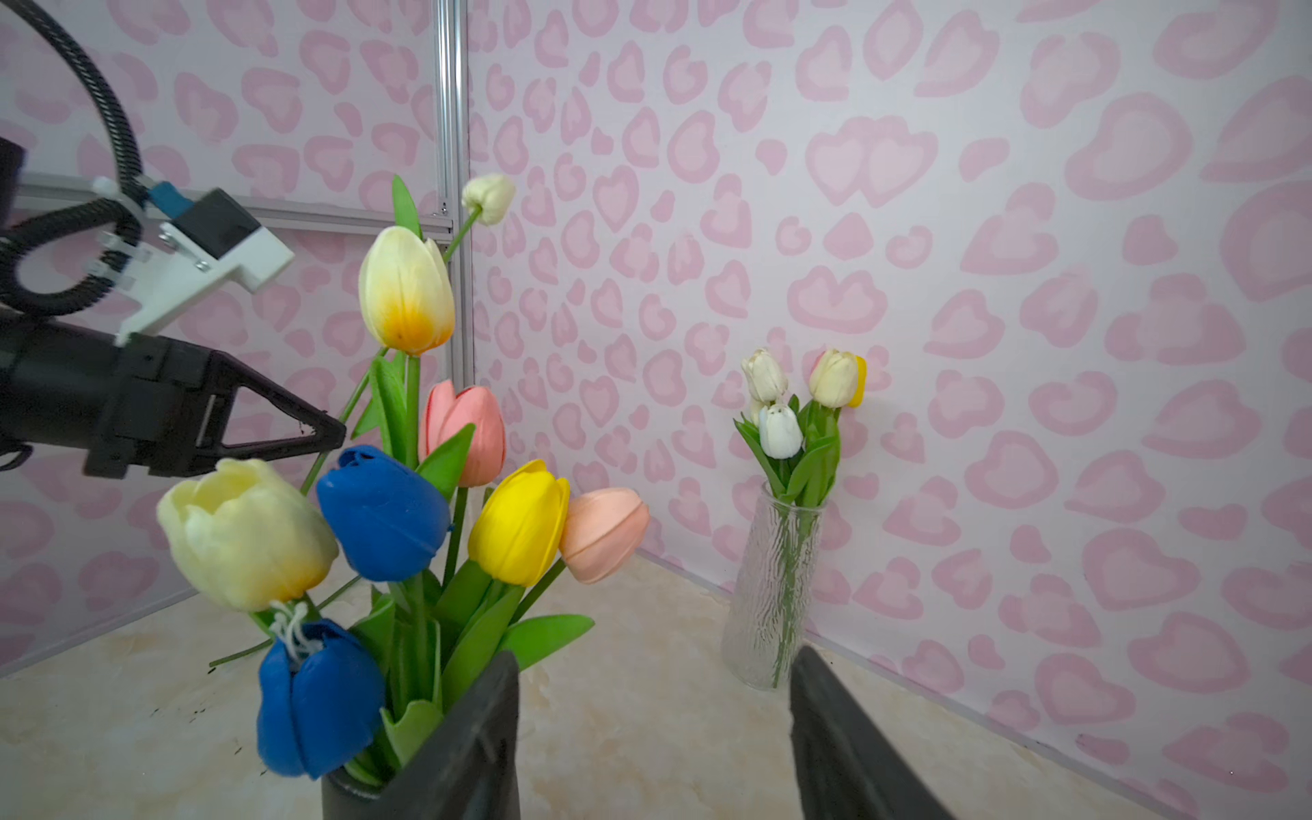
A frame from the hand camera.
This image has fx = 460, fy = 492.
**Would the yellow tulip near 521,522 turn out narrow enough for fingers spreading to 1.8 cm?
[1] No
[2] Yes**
[1]

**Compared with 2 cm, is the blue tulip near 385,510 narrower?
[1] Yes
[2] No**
[2]

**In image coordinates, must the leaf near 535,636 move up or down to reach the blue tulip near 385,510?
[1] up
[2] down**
[1]

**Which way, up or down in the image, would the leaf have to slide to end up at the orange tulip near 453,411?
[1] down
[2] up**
[2]

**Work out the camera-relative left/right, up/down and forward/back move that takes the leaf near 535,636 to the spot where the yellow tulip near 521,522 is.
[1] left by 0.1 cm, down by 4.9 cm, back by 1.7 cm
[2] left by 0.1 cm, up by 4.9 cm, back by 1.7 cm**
[2]

